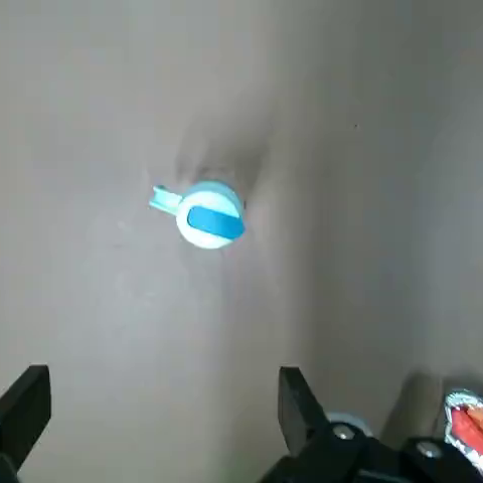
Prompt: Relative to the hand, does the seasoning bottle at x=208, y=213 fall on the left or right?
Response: right

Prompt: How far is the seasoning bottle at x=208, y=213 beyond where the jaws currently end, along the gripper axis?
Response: 21.4 cm

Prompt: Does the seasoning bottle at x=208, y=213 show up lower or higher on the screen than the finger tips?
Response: higher

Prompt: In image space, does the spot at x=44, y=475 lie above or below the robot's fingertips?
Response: below

